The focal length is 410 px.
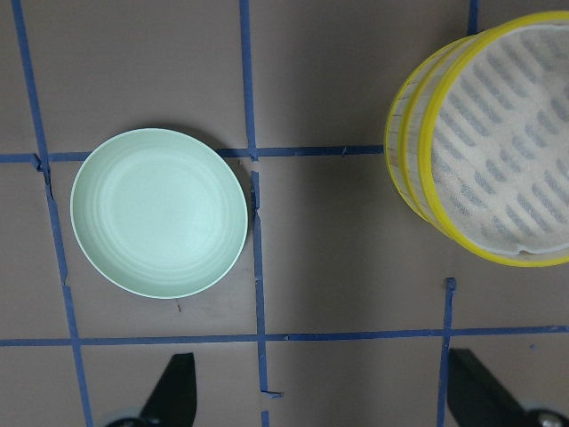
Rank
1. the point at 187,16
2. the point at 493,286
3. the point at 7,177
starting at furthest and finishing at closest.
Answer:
the point at 493,286 > the point at 7,177 > the point at 187,16

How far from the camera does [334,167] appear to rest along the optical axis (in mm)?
483

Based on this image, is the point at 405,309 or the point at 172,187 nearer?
the point at 172,187

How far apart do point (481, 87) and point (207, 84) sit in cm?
28.0

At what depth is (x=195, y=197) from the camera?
0.486 metres

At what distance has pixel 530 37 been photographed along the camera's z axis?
0.367m

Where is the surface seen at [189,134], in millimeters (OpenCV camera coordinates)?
(-111, -92, 472)

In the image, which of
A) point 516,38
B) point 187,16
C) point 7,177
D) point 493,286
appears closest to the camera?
point 516,38

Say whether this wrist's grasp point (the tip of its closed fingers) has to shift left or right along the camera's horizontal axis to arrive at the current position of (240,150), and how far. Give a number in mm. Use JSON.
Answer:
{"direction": "left", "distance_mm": 66}

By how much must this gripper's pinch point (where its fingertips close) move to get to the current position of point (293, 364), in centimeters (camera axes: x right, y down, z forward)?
(-0.3, 14.1, 38.8)

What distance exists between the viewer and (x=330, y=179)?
48.7 cm

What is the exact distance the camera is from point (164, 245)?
499mm

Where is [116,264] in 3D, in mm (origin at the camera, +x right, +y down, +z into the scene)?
(-203, 59, 493)

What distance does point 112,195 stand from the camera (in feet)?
1.580

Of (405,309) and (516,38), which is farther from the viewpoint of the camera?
(405,309)

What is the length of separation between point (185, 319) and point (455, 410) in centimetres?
43.7

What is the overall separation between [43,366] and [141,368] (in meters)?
0.130

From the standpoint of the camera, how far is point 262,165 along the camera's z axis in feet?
1.581

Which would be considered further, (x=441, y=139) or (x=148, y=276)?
(x=148, y=276)

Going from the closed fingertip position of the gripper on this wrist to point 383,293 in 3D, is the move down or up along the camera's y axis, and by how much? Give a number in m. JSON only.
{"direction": "down", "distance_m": 0.041}

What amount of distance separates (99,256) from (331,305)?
0.288 meters

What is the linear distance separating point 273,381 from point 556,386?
1.268 ft

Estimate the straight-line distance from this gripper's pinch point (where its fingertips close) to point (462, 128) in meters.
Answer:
0.307

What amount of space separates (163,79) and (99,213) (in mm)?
172

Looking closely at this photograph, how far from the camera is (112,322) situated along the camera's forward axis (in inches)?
20.86

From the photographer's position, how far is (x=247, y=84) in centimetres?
45.9

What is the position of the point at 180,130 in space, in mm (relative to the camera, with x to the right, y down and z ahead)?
(-121, -97, 471)
